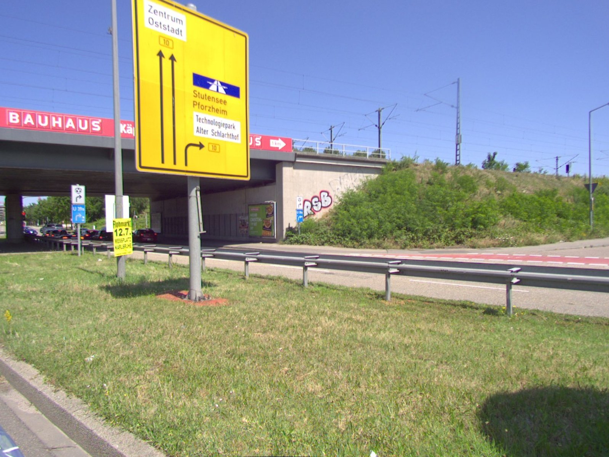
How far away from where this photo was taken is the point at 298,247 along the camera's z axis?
2651 cm

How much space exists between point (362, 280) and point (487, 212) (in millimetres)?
16494

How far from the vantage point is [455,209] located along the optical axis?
2584 centimetres

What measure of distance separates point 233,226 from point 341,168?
10.8 metres

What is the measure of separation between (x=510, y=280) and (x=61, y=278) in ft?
35.4

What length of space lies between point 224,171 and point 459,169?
33.4 metres

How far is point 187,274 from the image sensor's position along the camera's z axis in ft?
37.0

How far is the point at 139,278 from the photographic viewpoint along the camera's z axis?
9.57m

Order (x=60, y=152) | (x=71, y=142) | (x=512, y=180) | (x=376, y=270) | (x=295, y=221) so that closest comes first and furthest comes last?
(x=376, y=270) < (x=71, y=142) < (x=60, y=152) < (x=295, y=221) < (x=512, y=180)

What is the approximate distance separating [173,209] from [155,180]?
1752cm

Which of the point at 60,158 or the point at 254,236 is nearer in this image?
the point at 60,158

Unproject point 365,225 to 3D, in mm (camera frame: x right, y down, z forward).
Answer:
(4019, -217, 25327)

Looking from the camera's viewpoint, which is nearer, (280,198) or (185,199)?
(280,198)

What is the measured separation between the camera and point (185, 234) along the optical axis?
41.9 m

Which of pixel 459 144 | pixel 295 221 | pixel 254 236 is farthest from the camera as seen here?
pixel 459 144

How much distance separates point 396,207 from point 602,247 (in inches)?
449

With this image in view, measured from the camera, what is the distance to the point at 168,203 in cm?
4564

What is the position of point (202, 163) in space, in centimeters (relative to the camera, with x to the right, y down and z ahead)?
(-193, -119, 708)

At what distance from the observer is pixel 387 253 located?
22.9m

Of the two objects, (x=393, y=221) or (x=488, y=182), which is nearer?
(x=393, y=221)

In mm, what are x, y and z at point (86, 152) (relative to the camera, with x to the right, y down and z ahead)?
(-13589, -4576, 22898)

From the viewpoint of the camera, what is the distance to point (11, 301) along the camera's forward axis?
6.74m

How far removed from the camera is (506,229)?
24.9 m
